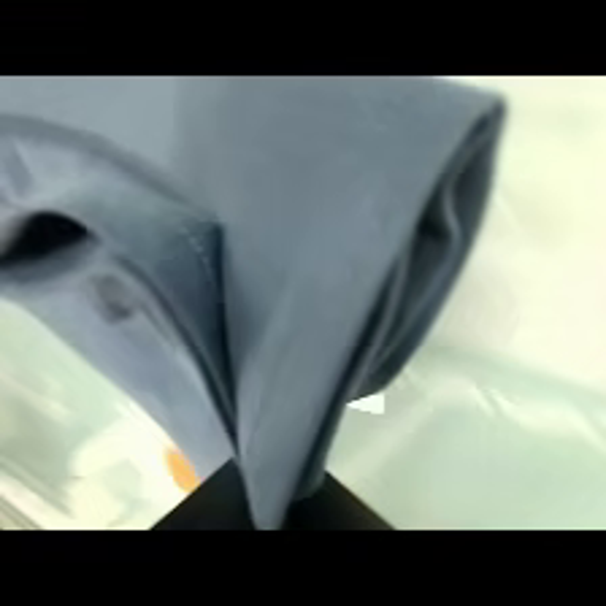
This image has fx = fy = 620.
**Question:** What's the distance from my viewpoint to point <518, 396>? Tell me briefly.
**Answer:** In camera coordinates, point <518, 396> has a depth of 21.9 centimeters.

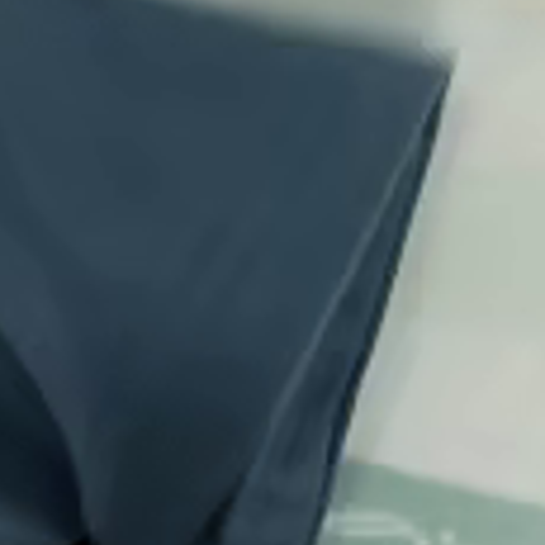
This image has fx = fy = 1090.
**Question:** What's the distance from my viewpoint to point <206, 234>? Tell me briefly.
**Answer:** In camera coordinates, point <206, 234> has a depth of 24.7 centimeters.

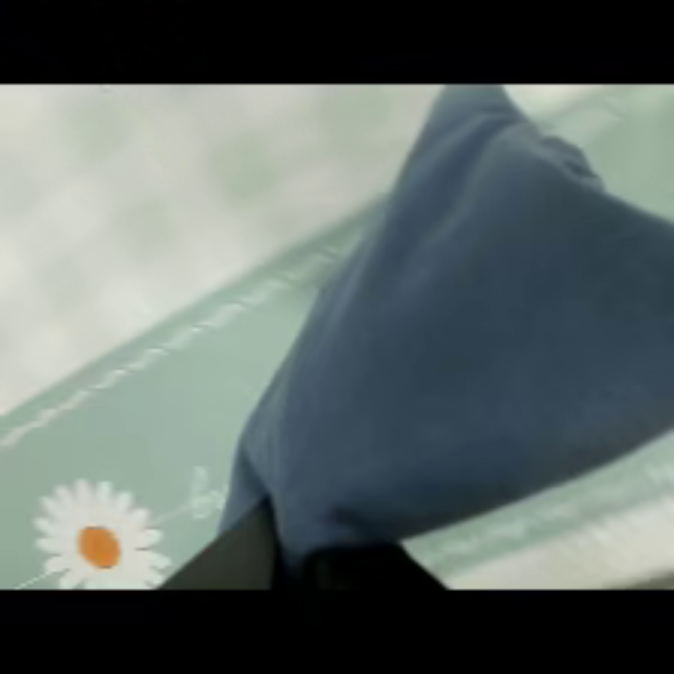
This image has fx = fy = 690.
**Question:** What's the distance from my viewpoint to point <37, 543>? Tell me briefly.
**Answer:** In camera coordinates, point <37, 543> has a depth of 60.3 centimeters.

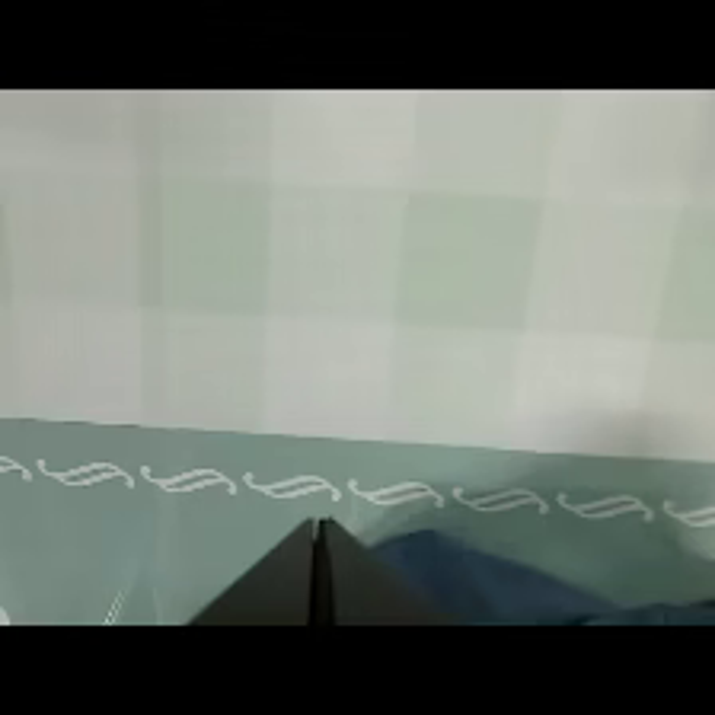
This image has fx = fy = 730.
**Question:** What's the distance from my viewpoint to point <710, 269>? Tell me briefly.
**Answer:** In camera coordinates, point <710, 269> has a depth of 23.2 centimeters.

